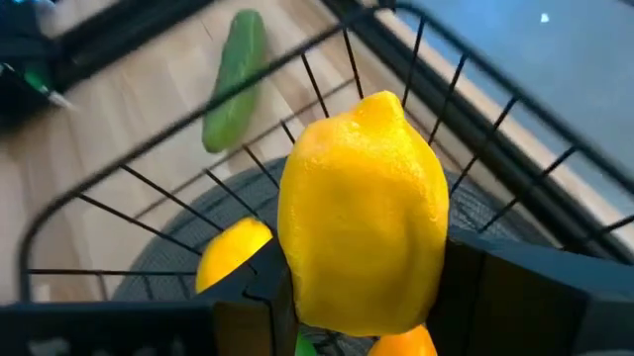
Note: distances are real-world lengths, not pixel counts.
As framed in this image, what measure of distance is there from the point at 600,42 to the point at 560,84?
260 millimetres

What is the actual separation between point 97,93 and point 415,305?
443 millimetres

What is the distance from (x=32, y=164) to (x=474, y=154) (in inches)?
17.94

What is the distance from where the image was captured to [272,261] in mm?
75

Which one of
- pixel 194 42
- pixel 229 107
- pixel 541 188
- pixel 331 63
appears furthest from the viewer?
pixel 194 42

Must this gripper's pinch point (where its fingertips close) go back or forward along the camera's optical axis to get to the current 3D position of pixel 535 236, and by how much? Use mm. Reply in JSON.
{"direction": "forward", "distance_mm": 111}

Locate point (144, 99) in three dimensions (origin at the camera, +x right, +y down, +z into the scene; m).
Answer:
(-0.205, -0.090, 0.364)

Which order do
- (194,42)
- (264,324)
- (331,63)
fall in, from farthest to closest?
(194,42) → (331,63) → (264,324)

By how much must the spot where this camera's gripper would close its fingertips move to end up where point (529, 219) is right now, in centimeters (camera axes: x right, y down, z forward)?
(13.5, 1.0, 11.7)

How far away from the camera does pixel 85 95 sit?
1.262ft

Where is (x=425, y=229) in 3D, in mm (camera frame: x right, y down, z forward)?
(24, 12, 76)

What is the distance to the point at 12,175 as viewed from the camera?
13.92 inches

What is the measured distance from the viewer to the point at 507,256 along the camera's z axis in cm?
6.1

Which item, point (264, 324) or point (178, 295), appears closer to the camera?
point (264, 324)

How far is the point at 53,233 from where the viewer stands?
0.31 m

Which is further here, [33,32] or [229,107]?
[33,32]

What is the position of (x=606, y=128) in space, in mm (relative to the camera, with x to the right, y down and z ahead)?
(979, -175, 1103)

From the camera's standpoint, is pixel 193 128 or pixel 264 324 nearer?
pixel 264 324

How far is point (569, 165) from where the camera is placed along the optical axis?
9.15 inches

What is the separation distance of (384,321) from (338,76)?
27.7 centimetres

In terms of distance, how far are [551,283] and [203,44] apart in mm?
419

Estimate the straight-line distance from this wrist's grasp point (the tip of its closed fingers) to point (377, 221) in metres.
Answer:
0.03

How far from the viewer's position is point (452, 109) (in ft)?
0.87

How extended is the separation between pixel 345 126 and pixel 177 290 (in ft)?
0.79

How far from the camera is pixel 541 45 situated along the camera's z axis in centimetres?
129.5

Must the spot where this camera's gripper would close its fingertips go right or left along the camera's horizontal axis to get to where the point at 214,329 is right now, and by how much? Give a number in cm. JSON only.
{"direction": "left", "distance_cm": 2.5}

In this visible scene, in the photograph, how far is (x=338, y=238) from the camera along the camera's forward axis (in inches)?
3.04
